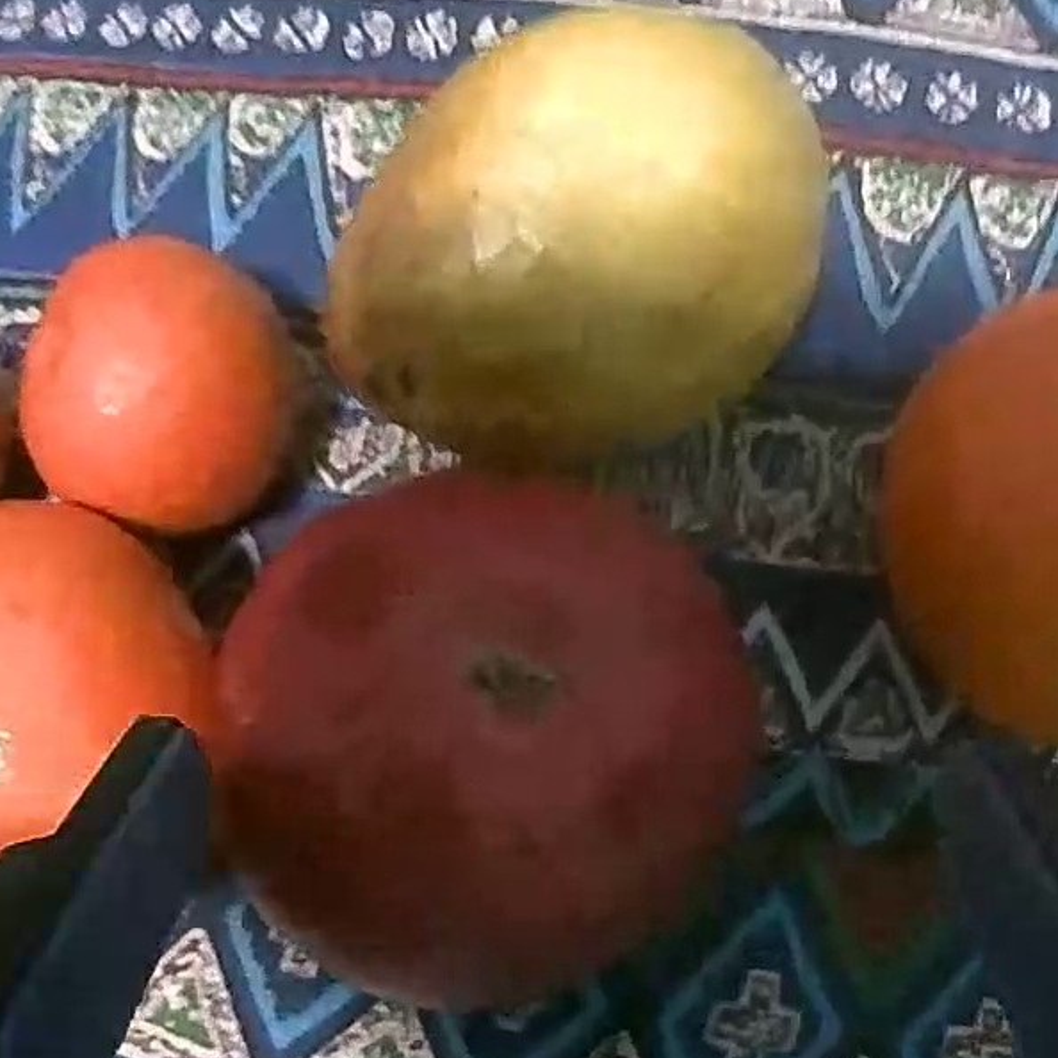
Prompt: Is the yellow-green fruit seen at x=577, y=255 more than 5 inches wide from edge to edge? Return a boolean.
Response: false

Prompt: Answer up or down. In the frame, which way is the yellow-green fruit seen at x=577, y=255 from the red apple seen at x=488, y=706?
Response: up

